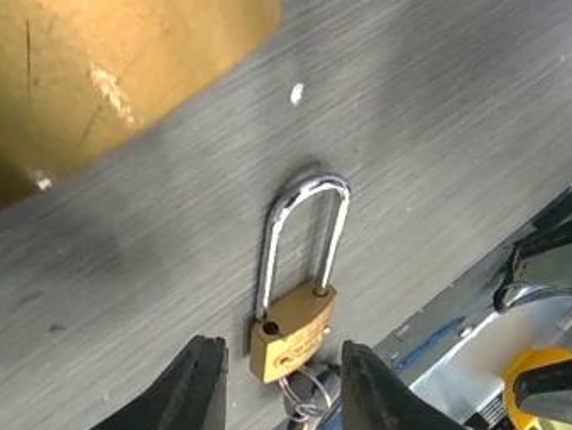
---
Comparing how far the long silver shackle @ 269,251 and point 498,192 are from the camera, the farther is point 498,192.
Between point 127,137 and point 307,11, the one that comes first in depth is point 127,137.
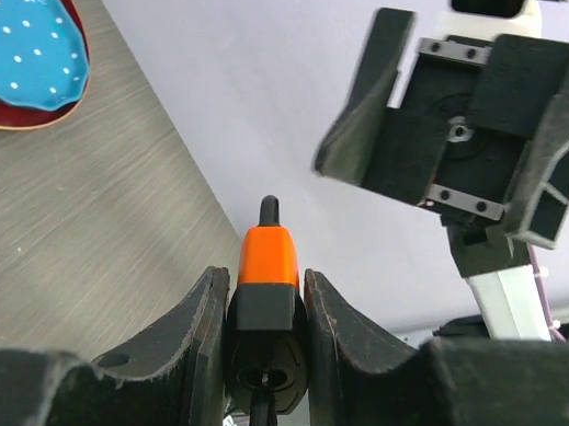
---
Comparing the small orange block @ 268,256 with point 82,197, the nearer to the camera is the small orange block @ 268,256.
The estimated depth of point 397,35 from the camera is 238 millimetres.
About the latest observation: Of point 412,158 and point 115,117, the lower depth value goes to point 412,158.
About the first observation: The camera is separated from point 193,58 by 90 millimetres.
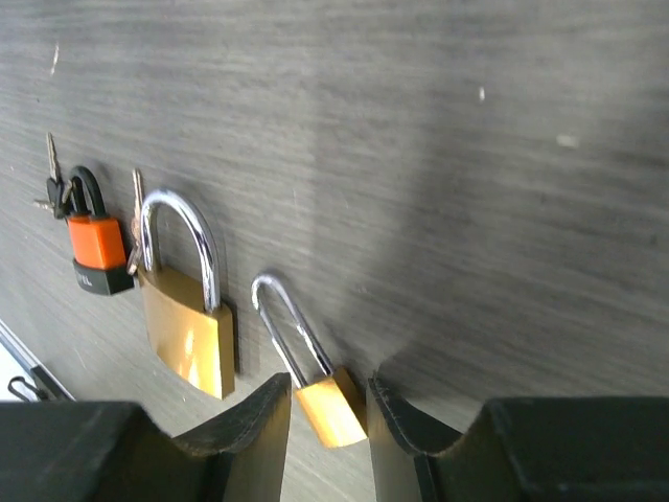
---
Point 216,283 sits 195 millimetres from the camera.
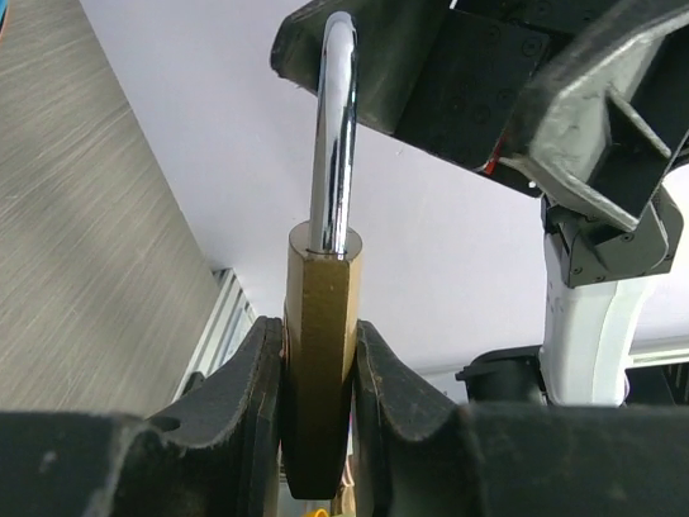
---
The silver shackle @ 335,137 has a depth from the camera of 103 millimetres.
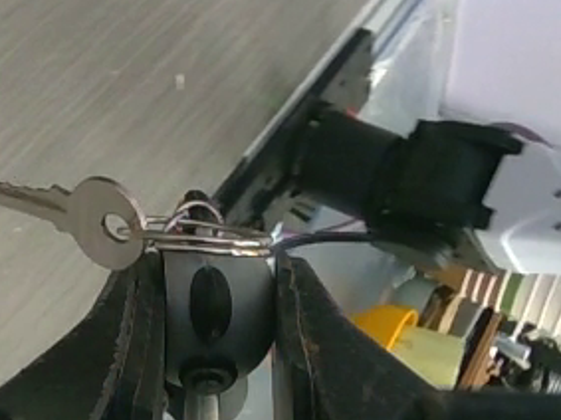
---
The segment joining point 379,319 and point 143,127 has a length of 516 millimetres.
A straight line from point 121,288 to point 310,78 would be 416 millimetres long.
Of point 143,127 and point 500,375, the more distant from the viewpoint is point 500,375.
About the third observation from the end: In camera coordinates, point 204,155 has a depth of 174 millimetres.
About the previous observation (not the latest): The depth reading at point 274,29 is 591 millimetres.
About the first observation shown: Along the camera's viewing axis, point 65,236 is 122 millimetres out.
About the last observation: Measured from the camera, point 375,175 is 487 millimetres away.
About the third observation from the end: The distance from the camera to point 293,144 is 137 millimetres.
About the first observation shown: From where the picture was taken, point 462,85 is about 195 millimetres away.
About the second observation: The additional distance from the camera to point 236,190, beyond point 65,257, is 349 millimetres.
